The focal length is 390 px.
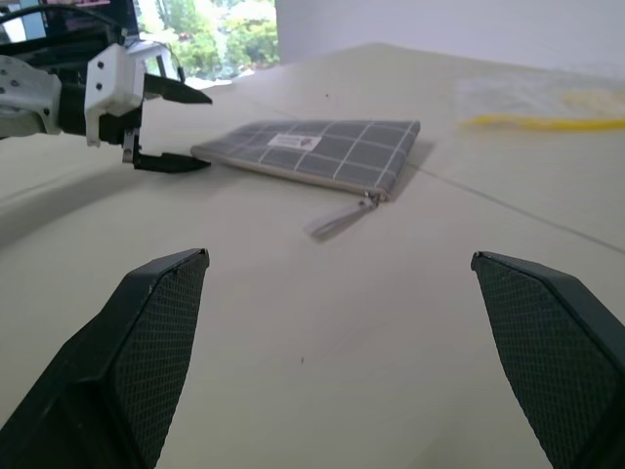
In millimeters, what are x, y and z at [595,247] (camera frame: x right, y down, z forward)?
(186, 8, 247)

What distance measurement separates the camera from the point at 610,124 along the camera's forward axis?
383 millimetres

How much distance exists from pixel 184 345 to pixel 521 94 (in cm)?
51.9

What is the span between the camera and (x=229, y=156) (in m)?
0.385

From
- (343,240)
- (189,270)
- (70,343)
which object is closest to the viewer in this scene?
(70,343)

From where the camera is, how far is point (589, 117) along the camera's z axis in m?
0.399

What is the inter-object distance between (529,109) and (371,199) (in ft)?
0.824

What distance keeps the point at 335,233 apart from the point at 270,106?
33.5 centimetres

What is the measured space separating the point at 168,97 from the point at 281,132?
11.8 cm

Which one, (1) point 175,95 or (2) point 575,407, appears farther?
(1) point 175,95

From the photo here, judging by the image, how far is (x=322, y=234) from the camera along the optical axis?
28.8cm

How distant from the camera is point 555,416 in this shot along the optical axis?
2.72 inches

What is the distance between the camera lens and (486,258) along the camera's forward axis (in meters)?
0.097

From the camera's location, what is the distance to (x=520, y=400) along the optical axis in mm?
81

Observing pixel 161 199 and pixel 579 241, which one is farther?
pixel 161 199

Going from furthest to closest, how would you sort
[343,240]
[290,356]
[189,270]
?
[343,240] > [290,356] > [189,270]

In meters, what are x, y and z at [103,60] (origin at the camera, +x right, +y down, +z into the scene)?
(-0.170, -0.146, 0.318)

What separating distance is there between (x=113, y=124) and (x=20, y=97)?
2.71 inches

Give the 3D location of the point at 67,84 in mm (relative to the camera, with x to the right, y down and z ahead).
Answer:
(-209, -131, 333)

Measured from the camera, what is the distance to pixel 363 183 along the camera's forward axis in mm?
326

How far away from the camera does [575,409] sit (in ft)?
0.210

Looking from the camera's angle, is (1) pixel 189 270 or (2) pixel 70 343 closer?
(2) pixel 70 343

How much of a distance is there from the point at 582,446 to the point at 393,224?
0.771 feet
